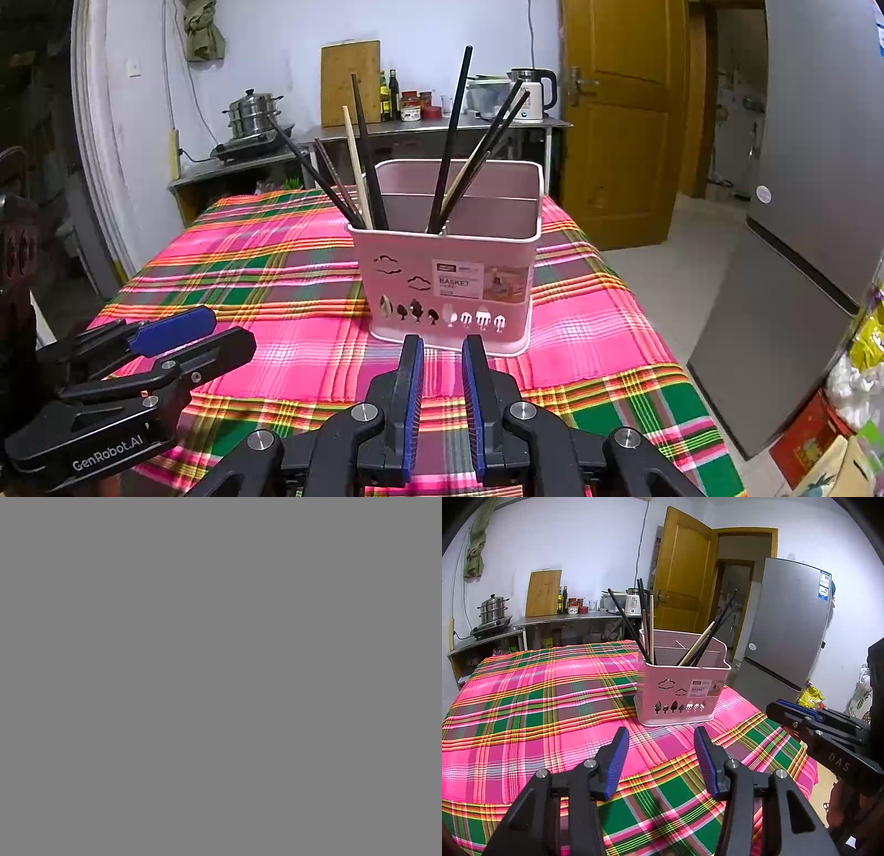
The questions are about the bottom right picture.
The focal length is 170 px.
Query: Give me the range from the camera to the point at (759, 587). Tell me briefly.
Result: Roughly 207.9 cm.
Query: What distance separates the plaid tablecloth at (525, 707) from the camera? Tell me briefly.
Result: Estimated at 25.1 cm.
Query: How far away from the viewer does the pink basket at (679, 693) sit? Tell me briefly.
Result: 26.5 cm.
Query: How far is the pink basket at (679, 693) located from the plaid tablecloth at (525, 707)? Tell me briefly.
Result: Roughly 29.4 cm.
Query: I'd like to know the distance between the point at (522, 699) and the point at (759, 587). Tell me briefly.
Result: Around 311.8 cm.
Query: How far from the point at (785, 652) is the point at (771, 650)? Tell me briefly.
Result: About 9.8 cm, straight-line.
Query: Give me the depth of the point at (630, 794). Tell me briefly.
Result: The camera is 16.9 cm from the point at (630, 794).
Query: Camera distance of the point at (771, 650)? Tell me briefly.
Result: Roughly 90.0 cm.
